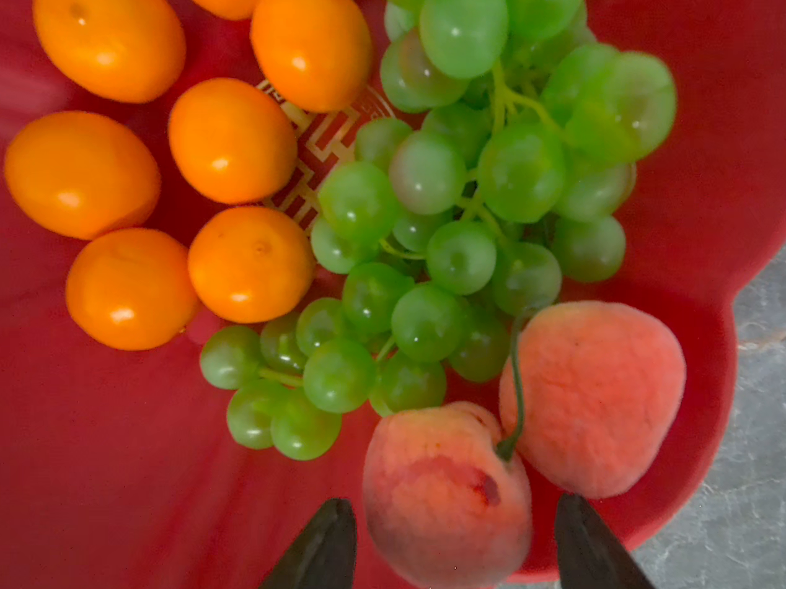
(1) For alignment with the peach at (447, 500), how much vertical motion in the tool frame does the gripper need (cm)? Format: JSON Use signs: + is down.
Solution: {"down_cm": -1.2}
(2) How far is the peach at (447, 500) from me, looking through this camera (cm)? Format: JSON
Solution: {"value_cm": 8.5}
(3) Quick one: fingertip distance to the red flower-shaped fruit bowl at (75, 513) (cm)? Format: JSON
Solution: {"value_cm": 10.2}
